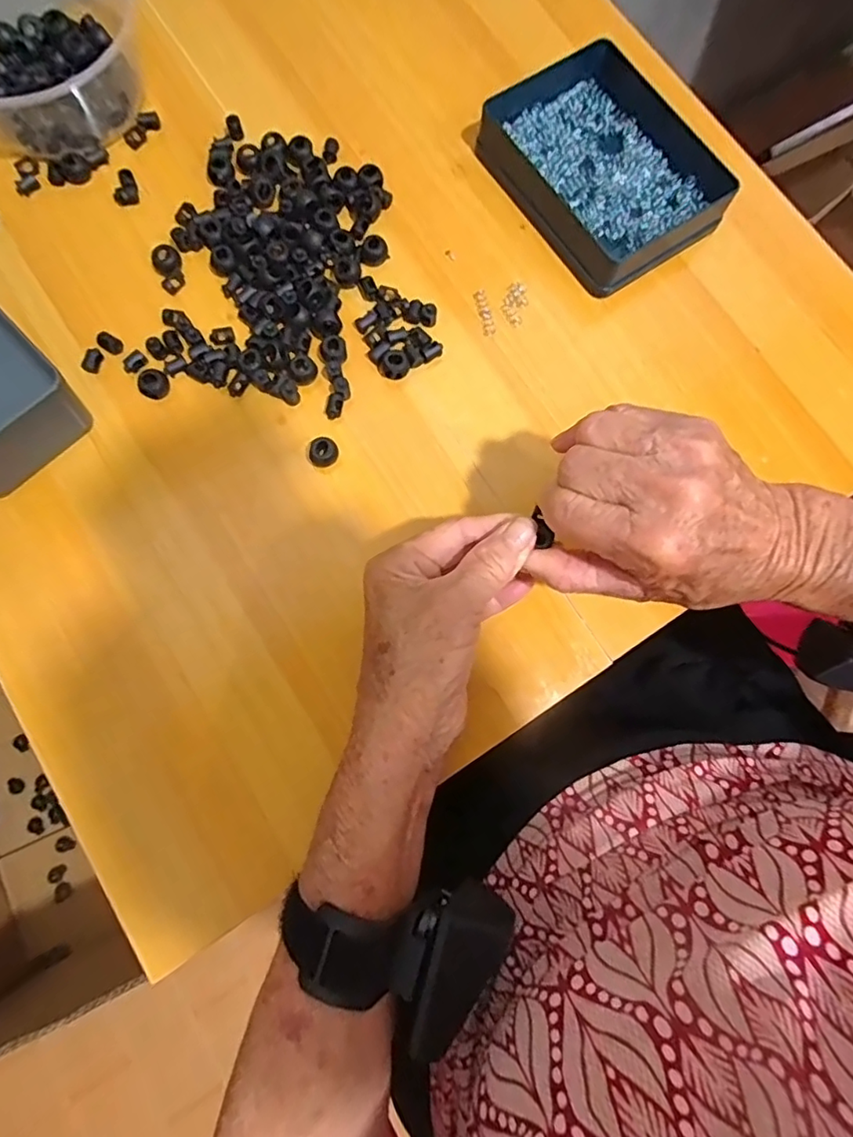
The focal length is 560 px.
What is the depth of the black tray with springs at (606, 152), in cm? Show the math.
Endpoints: (531, 75), (676, 253)
Actual span: about 15.6 cm
Span in the image = sqrt((676 - 531)^2 + (253 - 75)^2) = 230 px
Depth = focal length * actual span / span in the image = 560 * 15.6 / 230 = 38.0 cm
